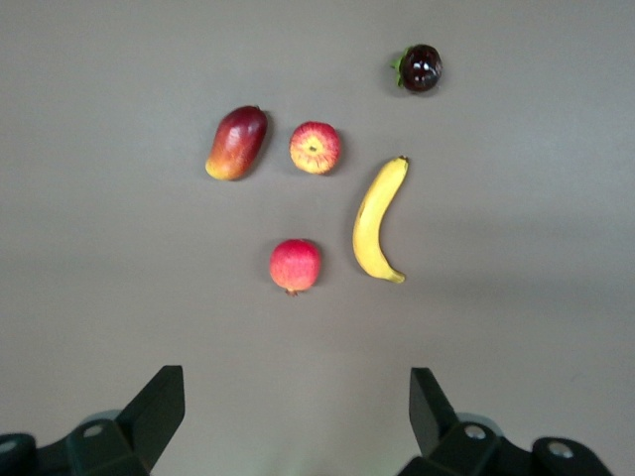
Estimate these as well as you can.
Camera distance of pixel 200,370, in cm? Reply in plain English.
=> Measured from the camera, pixel 200,370 is 68.1 centimetres away.
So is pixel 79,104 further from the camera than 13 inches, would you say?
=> Yes
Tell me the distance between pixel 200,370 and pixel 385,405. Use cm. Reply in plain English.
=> The direct distance between pixel 200,370 and pixel 385,405 works out to 32.9 centimetres.
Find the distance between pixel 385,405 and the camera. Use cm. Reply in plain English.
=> In this image, the depth of pixel 385,405 is roughly 65.7 centimetres.
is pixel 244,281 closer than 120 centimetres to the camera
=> Yes
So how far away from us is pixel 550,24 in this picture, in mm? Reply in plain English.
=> Relative to the camera, pixel 550,24 sits at a depth of 530 millimetres.
